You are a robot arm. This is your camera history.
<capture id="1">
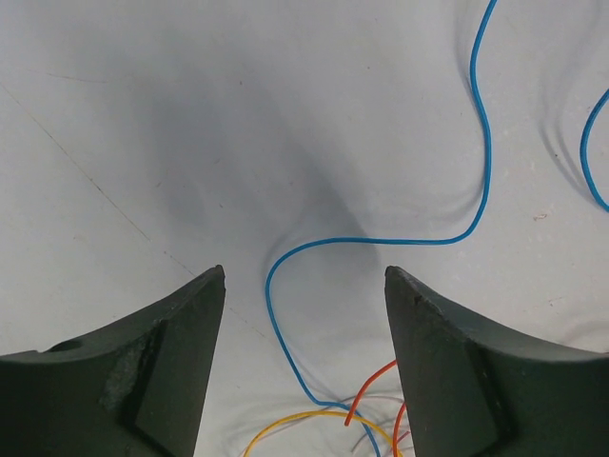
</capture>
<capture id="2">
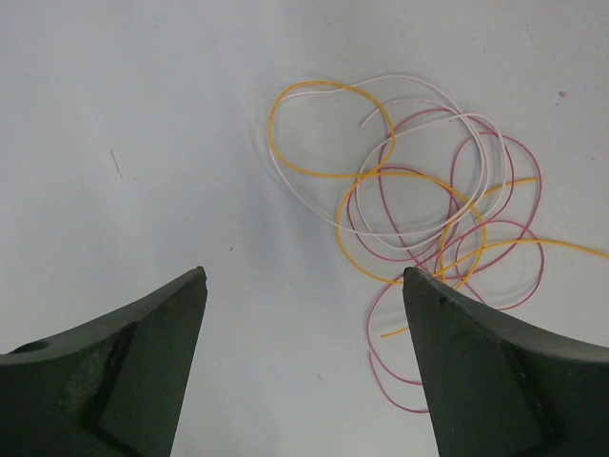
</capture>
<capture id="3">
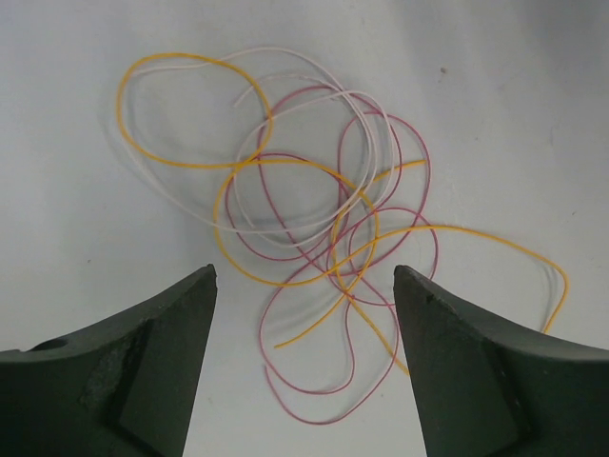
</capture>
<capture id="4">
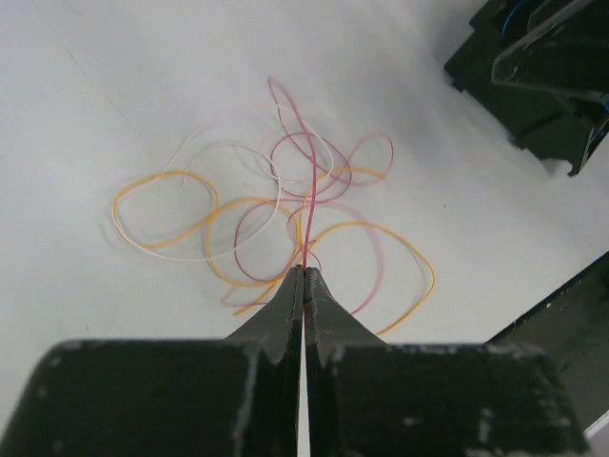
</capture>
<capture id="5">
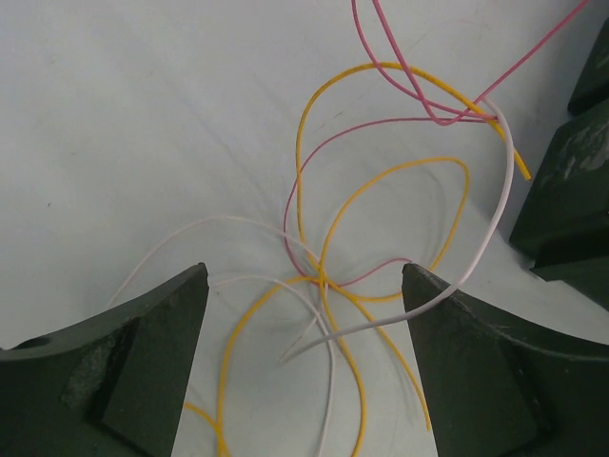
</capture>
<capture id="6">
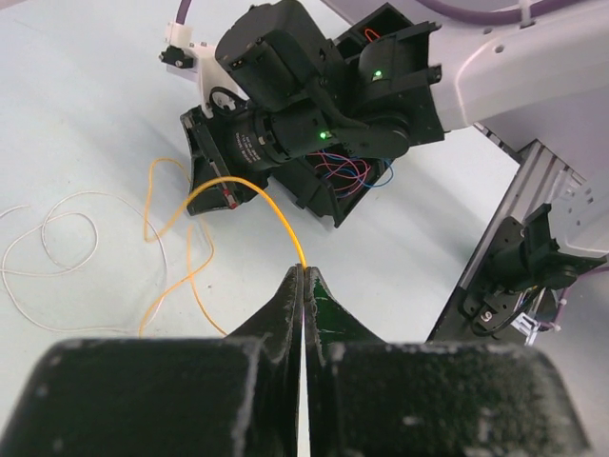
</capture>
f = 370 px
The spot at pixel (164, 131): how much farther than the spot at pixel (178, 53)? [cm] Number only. 15.3
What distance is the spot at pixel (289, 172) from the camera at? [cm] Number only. 46.4
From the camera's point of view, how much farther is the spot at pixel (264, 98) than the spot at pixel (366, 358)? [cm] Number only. 24.7
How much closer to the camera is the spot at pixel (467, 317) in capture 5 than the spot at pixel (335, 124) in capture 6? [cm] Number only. 19.0
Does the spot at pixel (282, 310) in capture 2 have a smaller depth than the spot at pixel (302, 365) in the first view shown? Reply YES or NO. NO.
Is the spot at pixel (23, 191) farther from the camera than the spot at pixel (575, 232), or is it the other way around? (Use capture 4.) spot at pixel (575, 232)
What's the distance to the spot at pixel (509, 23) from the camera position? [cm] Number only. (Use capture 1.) 12.8
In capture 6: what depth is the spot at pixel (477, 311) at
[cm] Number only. 50.2
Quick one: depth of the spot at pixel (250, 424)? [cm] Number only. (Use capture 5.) 18.7
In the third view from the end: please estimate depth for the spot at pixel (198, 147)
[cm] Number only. 35.7
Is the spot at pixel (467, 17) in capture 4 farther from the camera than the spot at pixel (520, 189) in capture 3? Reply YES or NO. YES.
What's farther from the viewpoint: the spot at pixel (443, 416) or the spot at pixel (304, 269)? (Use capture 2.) spot at pixel (304, 269)
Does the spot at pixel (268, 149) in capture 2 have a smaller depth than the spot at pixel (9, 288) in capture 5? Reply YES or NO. NO.
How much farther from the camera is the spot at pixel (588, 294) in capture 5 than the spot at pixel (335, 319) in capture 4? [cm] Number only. 14.3
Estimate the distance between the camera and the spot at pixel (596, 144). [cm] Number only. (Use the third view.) 23.3
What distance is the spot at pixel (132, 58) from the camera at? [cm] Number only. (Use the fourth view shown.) 36.0
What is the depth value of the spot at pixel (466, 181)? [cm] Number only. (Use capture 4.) 38.5
